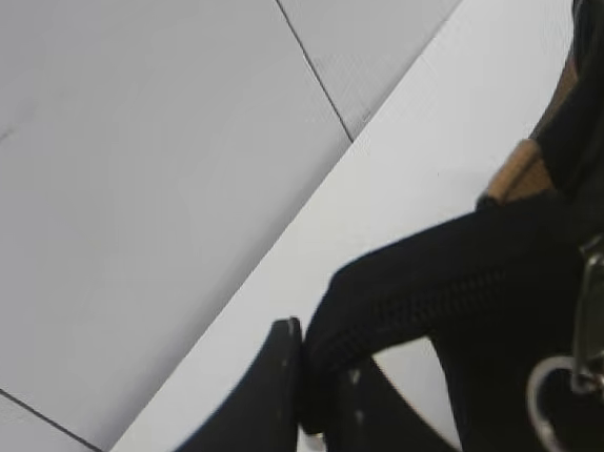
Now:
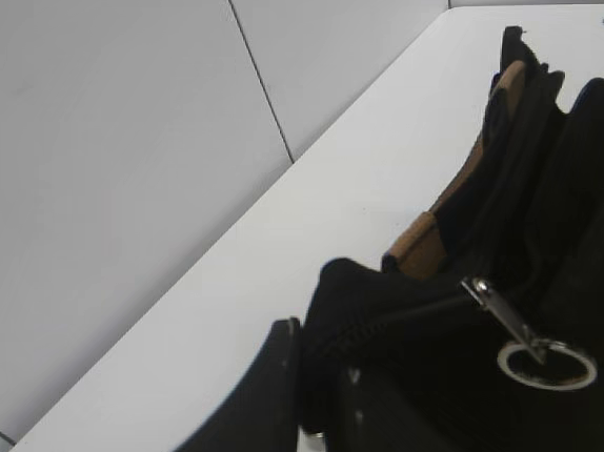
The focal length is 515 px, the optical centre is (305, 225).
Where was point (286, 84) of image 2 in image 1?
[337, 55]
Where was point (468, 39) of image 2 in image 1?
out of view
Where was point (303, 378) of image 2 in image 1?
on the gripper
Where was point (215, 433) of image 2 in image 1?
on the gripper
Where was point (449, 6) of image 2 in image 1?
out of view
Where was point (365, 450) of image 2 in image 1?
on the gripper
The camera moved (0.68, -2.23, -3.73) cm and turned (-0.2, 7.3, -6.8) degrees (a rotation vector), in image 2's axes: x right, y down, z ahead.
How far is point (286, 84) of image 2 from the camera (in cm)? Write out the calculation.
Match in image 1: (337, 55)
Lens distortion: small
Corrected for the turn = (337, 55) rotated by (0.2, -7.3, 6.8) degrees = (291, 54)
Parallax in y = 54 − 84 = -30 px
Pixels from centre = 54 − 225 = -171 px
Depth = (focal length × move down − pixels from centre × move ahead) / parallax = (515 × (-2.23) − (-171) × (-3.73)) / (-30) = (-1148.45 − 637.83) / (-30) = -1786.28 / (-30) = 59.5 cm
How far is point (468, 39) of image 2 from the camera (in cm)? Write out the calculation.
Match in image 1: out of view, so can't triangulate
Depth by eye ≈ 69.9 cm
